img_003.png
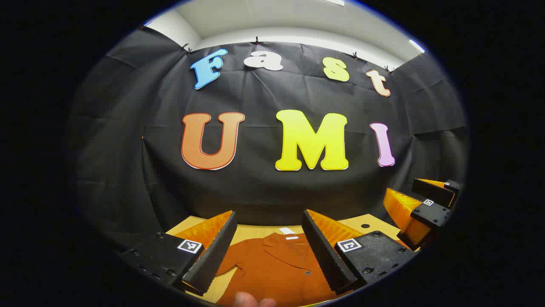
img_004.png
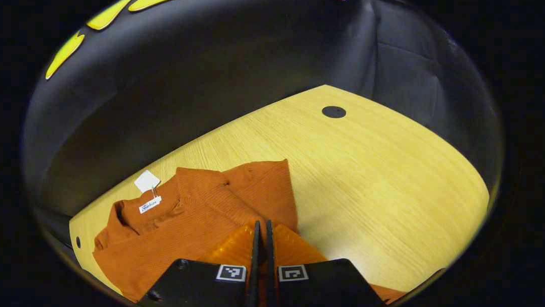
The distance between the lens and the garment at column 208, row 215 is 0.18 m.
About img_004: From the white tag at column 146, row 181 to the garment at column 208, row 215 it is 0.19 m.
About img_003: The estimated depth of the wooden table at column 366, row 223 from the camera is 0.50 m.
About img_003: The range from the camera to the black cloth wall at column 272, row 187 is 0.58 m.
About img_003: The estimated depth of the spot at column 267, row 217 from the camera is 0.60 m.
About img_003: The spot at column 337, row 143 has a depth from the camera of 0.59 m.
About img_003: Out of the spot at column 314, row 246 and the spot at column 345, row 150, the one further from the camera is the spot at column 345, row 150.
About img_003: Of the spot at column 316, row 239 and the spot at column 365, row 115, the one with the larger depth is the spot at column 365, row 115.
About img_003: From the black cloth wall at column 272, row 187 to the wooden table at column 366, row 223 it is 0.56 m.
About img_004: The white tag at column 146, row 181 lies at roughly 0.25 m from the camera.
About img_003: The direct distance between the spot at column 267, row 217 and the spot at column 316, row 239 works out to 0.57 m.
